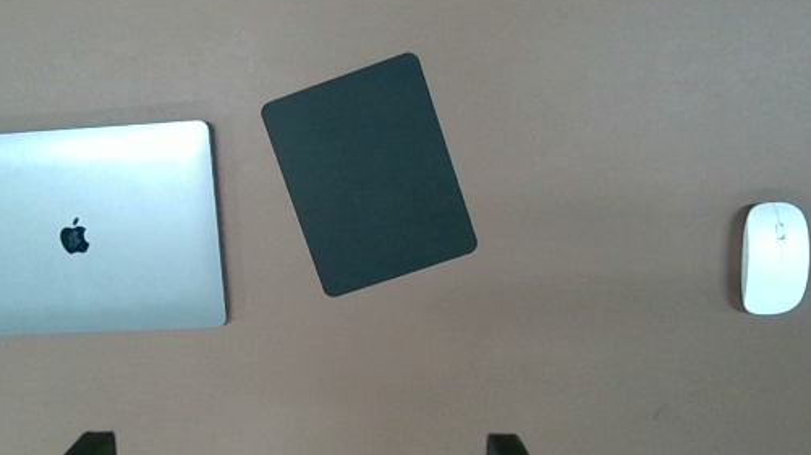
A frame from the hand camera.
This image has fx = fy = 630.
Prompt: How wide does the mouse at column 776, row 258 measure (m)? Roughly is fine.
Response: Maybe 0.06 m.

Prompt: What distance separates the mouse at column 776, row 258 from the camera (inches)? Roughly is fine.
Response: The camera is 24 in from the mouse at column 776, row 258.

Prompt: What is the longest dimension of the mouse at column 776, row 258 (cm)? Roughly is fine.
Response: About 11 cm, I think.

